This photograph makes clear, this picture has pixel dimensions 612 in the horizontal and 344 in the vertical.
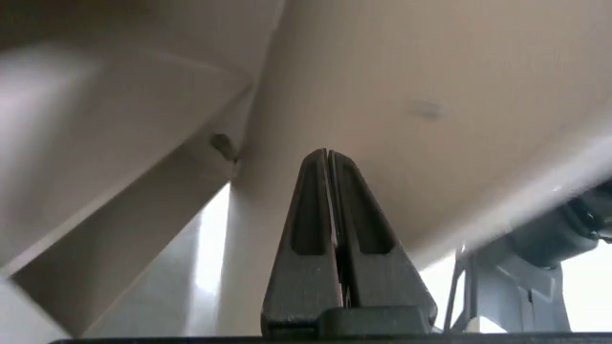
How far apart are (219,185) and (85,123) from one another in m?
0.336

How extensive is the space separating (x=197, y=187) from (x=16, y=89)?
1.118 feet

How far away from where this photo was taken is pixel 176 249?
67.5cm

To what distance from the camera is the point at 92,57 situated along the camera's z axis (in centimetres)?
39.8

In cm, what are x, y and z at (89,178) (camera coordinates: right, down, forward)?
(-21.3, 0.3, 30.1)

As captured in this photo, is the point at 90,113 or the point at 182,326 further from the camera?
the point at 182,326

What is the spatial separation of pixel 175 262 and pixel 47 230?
433 millimetres

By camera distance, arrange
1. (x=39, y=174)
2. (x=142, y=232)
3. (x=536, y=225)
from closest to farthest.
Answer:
(x=39, y=174) → (x=536, y=225) → (x=142, y=232)

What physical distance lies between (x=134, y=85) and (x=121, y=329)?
0.450 meters

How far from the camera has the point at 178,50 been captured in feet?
1.529

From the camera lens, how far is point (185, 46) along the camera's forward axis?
0.475 meters

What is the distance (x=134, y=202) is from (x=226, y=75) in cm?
29.7

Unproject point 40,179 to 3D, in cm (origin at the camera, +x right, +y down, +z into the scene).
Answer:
(-24.8, 0.4, 28.6)

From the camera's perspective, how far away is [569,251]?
35.8cm

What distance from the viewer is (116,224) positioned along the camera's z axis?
1.761 ft

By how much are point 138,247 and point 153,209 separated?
0.075m

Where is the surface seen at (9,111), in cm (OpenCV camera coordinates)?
(-30.3, -6.5, 31.2)

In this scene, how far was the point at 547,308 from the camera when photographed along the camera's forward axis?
0.356 meters

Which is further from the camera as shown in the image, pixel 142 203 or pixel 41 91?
pixel 142 203

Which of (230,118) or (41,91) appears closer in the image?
(41,91)

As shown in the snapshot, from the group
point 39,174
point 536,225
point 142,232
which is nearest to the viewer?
point 39,174

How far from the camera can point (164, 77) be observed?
1.386 feet

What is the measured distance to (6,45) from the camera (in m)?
0.357
